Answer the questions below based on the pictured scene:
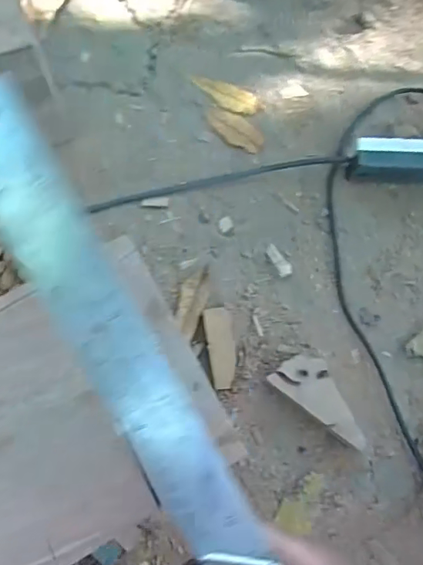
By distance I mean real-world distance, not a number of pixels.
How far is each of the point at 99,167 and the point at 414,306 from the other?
1.417ft

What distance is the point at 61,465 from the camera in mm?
295

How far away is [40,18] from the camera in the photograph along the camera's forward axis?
0.687m

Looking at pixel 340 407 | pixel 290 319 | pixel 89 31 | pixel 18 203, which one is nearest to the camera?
pixel 18 203

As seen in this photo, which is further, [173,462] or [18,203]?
[173,462]

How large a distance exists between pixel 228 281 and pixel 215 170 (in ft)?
0.497

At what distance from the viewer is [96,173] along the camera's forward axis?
0.616 meters

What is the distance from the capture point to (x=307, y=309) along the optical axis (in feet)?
1.987

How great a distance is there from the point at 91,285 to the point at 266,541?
0.173 m

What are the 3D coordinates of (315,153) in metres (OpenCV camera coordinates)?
(0.139, -0.172, 0.650)

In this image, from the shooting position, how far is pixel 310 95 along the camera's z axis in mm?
677

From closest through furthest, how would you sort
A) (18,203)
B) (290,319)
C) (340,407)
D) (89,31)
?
(18,203) → (340,407) → (290,319) → (89,31)

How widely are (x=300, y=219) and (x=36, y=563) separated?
1.561ft

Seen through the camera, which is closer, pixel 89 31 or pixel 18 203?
pixel 18 203

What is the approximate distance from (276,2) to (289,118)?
19.2cm

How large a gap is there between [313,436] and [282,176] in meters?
0.328

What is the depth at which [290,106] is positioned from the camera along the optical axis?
2.191ft

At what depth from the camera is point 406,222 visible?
0.626m

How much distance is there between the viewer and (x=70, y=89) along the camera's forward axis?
2.160 feet

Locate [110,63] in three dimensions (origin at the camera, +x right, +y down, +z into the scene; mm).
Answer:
(-141, -306, 674)

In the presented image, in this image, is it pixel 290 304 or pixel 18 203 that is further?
pixel 290 304

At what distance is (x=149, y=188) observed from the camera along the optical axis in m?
0.632

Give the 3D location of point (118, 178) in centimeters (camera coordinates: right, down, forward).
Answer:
(-12.0, -13.4, 62.5)
